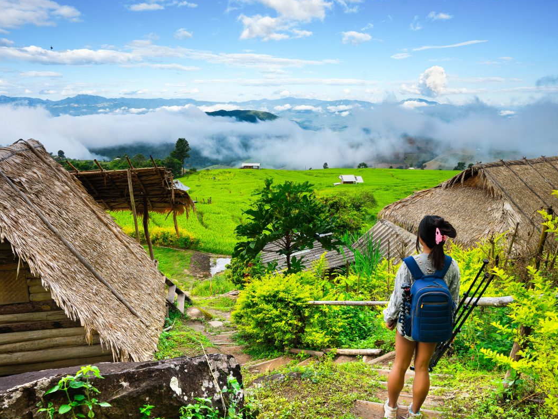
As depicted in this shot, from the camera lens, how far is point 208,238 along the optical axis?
74.6 feet

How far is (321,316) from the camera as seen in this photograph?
18.9ft

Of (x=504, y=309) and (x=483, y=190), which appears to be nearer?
(x=504, y=309)

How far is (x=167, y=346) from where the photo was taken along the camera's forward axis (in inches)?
262

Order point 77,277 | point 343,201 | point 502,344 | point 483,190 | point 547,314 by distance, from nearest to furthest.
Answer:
point 547,314 < point 502,344 < point 77,277 < point 483,190 < point 343,201

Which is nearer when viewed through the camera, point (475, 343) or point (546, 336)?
point (546, 336)

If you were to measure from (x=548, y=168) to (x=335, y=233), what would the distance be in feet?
36.7

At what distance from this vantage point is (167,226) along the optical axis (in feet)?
84.2

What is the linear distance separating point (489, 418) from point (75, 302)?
13.6 ft

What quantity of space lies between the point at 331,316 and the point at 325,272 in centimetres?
643

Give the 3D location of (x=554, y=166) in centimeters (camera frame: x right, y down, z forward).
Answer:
(996, -155, 1591)

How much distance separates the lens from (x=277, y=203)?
7.05 metres

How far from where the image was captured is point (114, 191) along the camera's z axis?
9886 millimetres

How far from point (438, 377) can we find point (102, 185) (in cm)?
790

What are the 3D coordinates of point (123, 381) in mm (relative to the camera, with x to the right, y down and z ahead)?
(-892, 988, 2578)

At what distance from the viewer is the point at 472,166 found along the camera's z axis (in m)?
14.3

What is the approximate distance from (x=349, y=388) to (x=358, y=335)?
2.26 meters

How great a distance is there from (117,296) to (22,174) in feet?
6.83

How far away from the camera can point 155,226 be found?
23.8 meters

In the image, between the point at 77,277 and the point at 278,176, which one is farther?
the point at 278,176

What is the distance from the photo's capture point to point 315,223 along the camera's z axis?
23.1 feet

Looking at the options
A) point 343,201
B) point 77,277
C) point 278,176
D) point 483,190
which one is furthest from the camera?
point 278,176

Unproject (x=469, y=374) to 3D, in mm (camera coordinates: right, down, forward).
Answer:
(1703, 1465, 3929)
